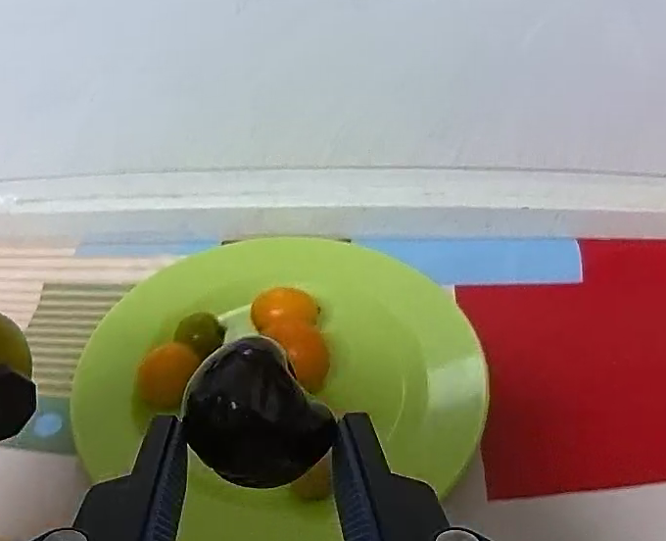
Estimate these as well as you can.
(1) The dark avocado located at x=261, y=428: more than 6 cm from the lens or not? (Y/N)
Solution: Y
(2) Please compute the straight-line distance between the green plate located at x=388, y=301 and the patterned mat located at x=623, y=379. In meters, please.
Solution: ~0.149 m
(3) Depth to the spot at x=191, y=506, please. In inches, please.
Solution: ~10.0 in
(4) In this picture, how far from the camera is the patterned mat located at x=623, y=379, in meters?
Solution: ~0.320 m
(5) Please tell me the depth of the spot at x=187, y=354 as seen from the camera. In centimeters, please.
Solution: ~30.1 cm
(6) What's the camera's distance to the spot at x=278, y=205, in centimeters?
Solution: ~38.4 cm
